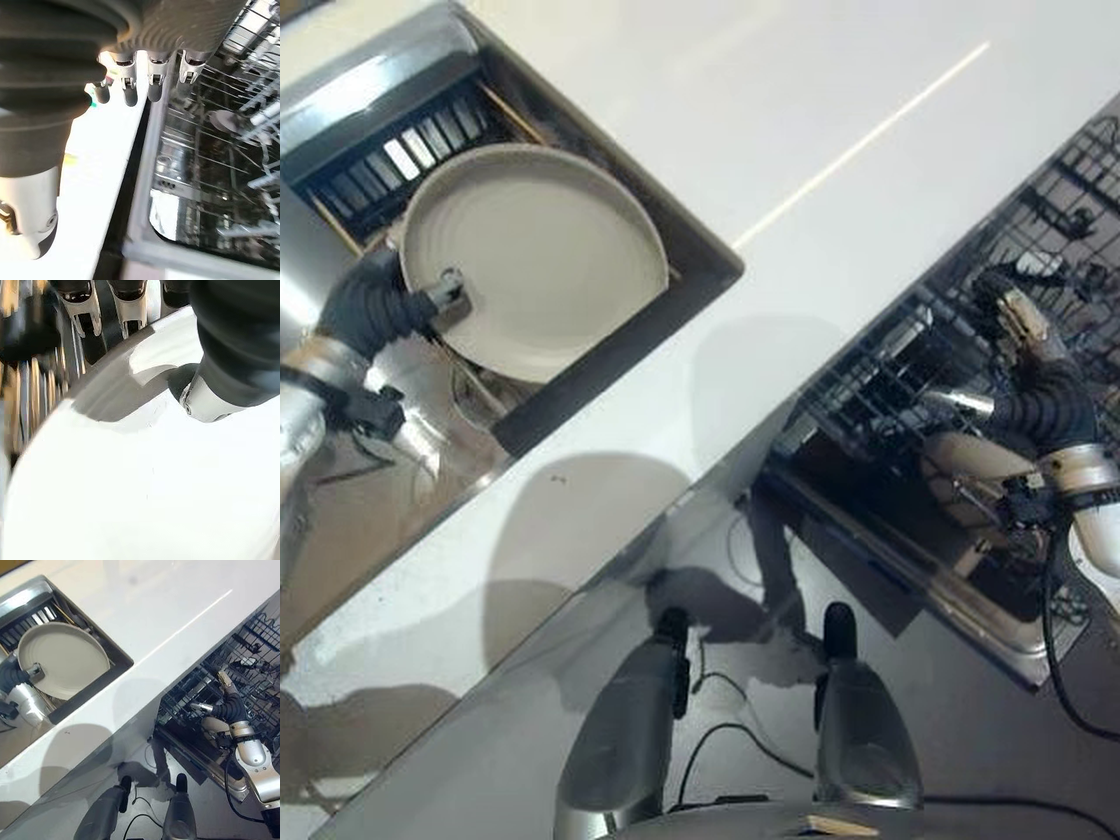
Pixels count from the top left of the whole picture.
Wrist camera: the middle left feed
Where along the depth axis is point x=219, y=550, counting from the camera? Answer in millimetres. I'd estimate 166 millimetres.
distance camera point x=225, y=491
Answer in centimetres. The camera is 15.7 centimetres from point x=225, y=491.
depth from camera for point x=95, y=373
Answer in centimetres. I'd estimate 10.4 centimetres.
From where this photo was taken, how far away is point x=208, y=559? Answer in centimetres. Point x=208, y=559 sits about 16.4 centimetres away.
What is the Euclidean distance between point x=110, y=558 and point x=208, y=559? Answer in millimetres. Somewhere around 62 millimetres.
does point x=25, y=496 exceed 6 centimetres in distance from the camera Yes
